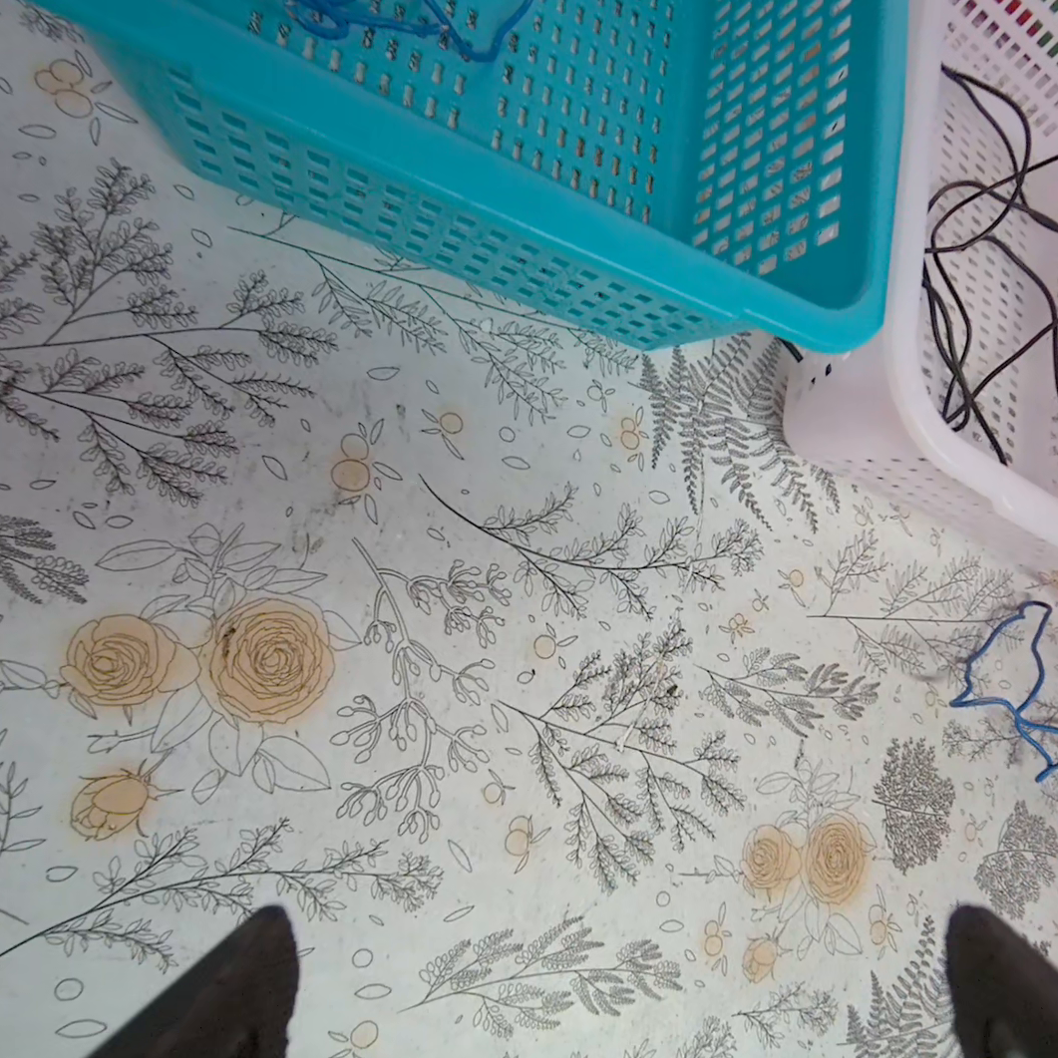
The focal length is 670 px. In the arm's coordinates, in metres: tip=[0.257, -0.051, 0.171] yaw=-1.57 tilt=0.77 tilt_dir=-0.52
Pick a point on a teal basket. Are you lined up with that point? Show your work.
Teal basket: pixel (646, 175)
Where the gripper would land if lowered vertically: (417, 796)
Error right in the picture ≈ 0.087 m
Error up in the picture ≈ 0.255 m
Picture right, in the arm's axes = (cos(yaw), sin(yaw)) = (cos(-1.57), sin(-1.57)) = (0.001, -1.000)
Picture up, in the arm's axes = (-sin(yaw), cos(yaw)) = (1.000, 0.001)
Move = error right × picture right + error up × picture up = 0.087 × (0.001, -1.000) + 0.255 × (1.000, 0.001) = (0.255, -0.087) m
New position = tip + move = (0.257, -0.051) + (0.255, -0.087) = (0.512, -0.138) m
Distance to move = √(0.255² + (-0.087)²) = 0.269 m
Lined up (within 0.02 m)? 0.269 ≥ 0.02, so no
